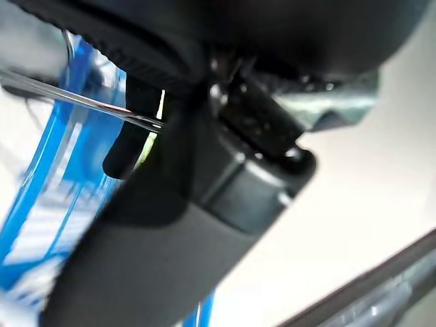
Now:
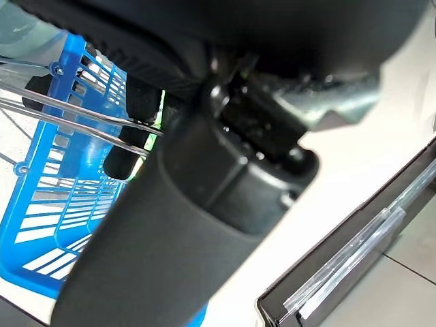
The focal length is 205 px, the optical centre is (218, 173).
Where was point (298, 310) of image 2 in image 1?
out of view
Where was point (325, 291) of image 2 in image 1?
out of view
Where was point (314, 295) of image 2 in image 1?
out of view
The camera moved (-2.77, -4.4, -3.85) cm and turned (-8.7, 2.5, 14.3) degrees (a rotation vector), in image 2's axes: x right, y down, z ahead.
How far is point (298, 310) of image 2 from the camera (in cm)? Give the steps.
Same point in image 1: out of view, so can't triangulate
Depth by eye ≈ 95.0 cm
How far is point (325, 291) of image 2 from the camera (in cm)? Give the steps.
Same point in image 1: out of view, so can't triangulate
Depth by eye ≈ 98.8 cm
